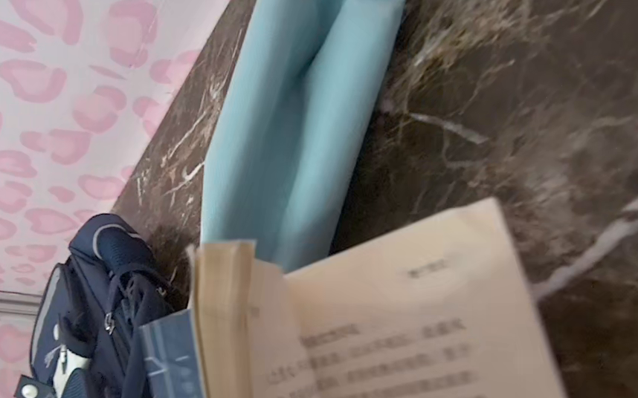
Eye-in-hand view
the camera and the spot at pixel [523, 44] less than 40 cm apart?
yes
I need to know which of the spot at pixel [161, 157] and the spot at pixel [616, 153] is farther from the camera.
the spot at pixel [161, 157]
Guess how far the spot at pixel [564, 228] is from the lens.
17.2 cm
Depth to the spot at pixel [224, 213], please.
22.8 cm
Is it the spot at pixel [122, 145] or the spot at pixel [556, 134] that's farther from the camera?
the spot at pixel [122, 145]
